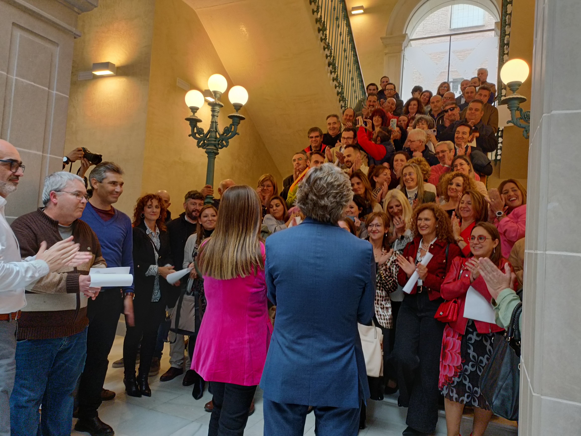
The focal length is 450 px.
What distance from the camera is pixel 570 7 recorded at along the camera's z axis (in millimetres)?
1509

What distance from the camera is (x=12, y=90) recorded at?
275 centimetres

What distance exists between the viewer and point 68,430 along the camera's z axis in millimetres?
2609

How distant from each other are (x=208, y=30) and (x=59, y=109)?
546cm

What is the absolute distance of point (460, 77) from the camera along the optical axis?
1434 centimetres

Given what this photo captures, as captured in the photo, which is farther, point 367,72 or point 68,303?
point 367,72

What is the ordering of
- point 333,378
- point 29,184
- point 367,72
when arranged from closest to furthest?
point 333,378 < point 29,184 < point 367,72

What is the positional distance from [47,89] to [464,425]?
374 cm

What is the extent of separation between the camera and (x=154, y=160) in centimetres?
680

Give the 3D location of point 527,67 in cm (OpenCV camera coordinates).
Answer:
(250, -158, 470)

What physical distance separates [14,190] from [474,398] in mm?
3128

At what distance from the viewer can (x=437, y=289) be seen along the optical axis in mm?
3164

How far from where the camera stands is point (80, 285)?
2.41 meters

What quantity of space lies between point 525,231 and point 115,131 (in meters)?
5.90

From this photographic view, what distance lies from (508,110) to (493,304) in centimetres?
617

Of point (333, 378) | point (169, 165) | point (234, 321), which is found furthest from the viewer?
point (169, 165)

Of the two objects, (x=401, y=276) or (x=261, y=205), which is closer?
(x=261, y=205)

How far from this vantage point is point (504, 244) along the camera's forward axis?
3.58 m

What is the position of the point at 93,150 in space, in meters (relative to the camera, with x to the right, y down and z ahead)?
(-3.06, -1.04, 6.92)

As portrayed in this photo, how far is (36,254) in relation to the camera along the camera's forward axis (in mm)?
2219

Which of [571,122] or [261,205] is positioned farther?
[261,205]

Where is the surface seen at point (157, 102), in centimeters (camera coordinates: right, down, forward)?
(-204, -177, 683)

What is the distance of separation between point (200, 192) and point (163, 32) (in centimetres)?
346
